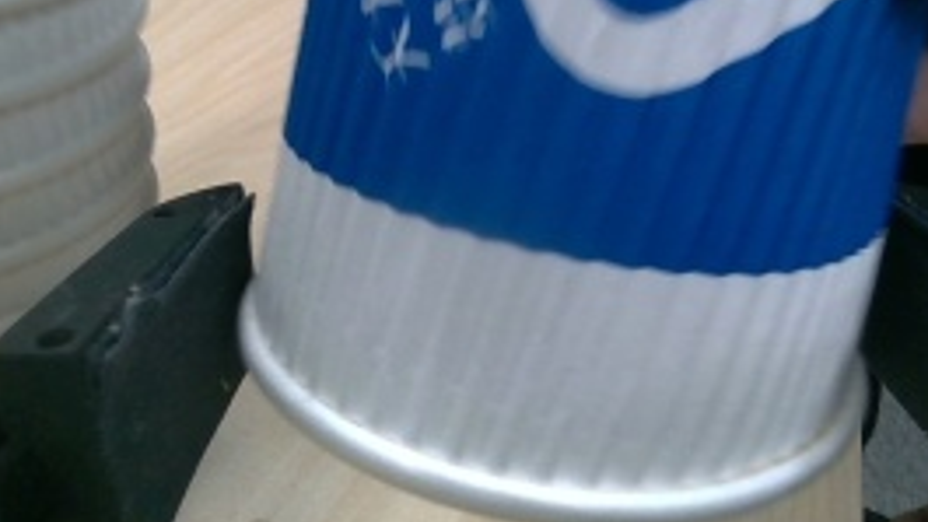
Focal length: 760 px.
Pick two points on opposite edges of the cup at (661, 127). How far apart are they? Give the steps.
True span ≈ 6.1 cm
Edge pixels: (297, 65), (895, 167)
Apparent span = √((895 − 297)² + (167 − 65)²) = 607 px
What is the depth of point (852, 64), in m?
0.065
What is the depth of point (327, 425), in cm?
8.0
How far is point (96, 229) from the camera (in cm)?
13.6
